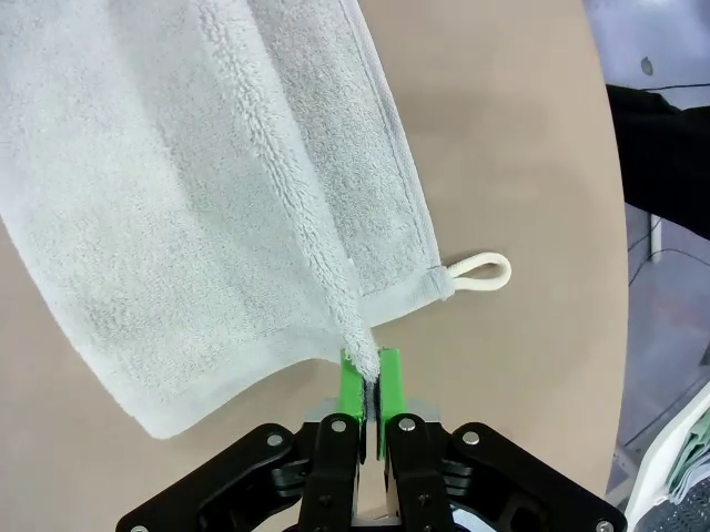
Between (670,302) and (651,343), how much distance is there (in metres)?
0.236

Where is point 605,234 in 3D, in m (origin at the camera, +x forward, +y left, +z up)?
(0.221, -0.158, 0.024)

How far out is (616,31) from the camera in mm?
1052

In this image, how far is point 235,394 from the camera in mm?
187

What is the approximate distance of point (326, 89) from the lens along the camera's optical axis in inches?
6.12

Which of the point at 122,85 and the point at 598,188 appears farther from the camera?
the point at 598,188

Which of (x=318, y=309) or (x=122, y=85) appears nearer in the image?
(x=122, y=85)

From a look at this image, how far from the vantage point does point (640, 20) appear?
3.466ft

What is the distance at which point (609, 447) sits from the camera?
12.80 inches

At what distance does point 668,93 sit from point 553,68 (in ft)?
5.555

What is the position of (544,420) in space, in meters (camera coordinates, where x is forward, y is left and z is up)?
(0.266, -0.141, -0.112)

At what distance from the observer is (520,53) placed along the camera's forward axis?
0.556ft

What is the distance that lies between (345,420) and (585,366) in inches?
9.19

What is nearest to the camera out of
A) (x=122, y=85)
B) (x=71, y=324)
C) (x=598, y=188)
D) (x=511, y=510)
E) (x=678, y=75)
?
(x=511, y=510)

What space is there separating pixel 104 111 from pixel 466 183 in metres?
0.166

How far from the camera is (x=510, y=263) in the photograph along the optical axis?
208 millimetres

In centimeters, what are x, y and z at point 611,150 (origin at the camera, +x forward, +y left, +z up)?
(20.2, -15.5, 7.4)

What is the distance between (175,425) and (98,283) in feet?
0.269

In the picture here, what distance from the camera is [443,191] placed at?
0.184 metres

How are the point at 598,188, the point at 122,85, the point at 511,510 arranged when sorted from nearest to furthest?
1. the point at 511,510
2. the point at 122,85
3. the point at 598,188

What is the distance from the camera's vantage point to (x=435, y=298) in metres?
0.201

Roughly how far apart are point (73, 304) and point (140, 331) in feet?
0.117
